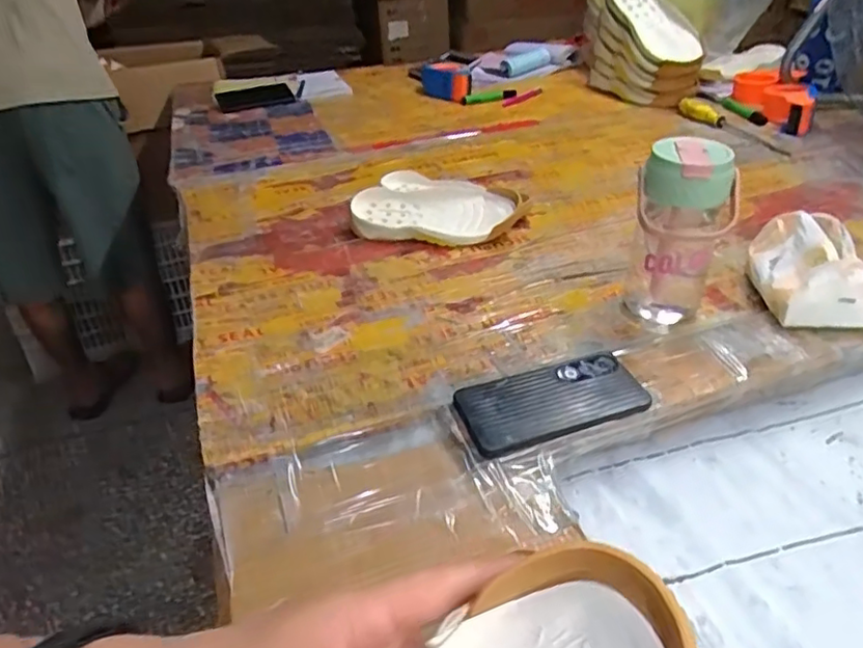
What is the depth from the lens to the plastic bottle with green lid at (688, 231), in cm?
66.7
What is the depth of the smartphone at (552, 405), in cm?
58.2
